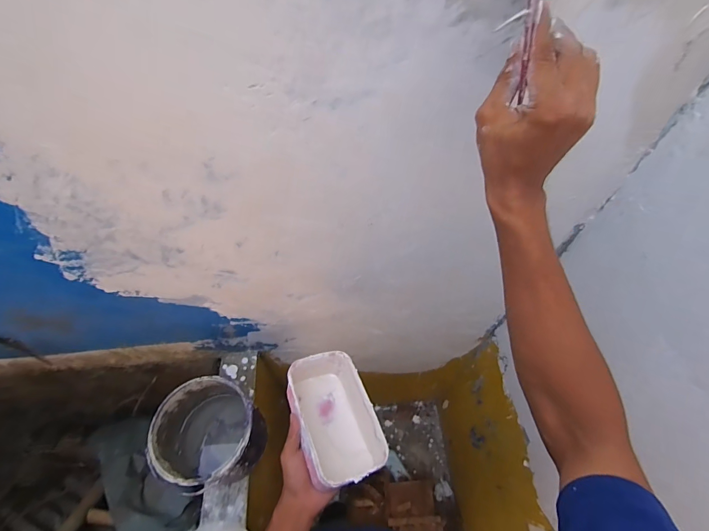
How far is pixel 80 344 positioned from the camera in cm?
81.7

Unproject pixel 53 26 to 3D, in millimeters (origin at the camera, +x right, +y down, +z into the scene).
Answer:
(-256, -203, 300)

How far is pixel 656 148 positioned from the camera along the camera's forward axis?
0.451 m

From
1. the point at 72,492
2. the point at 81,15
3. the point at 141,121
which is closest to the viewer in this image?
the point at 81,15

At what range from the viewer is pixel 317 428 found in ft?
1.867

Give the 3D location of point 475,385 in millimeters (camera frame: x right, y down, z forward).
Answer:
(377, 374, 1102)

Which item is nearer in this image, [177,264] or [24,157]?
[24,157]

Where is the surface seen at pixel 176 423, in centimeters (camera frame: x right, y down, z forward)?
(-36.8, 32.6, 72.8)

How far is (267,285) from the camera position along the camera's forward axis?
0.673 meters

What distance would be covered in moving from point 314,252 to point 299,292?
0.123m

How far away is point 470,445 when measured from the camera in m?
1.201

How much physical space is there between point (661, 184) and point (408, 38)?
0.377 meters

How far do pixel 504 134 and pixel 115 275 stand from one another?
62.2 centimetres

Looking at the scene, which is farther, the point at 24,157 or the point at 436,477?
the point at 436,477

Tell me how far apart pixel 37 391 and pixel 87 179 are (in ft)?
4.028

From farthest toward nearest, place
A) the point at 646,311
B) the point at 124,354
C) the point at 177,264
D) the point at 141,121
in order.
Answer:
the point at 124,354 > the point at 177,264 > the point at 646,311 > the point at 141,121

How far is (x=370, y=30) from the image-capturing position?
0.320m

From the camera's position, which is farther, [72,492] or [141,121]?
[72,492]

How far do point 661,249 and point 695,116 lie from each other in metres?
0.159

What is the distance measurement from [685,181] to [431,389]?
129.0 cm

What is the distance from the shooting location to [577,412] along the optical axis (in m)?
0.295

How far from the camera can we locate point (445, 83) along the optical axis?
0.362m

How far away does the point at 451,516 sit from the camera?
4.328ft
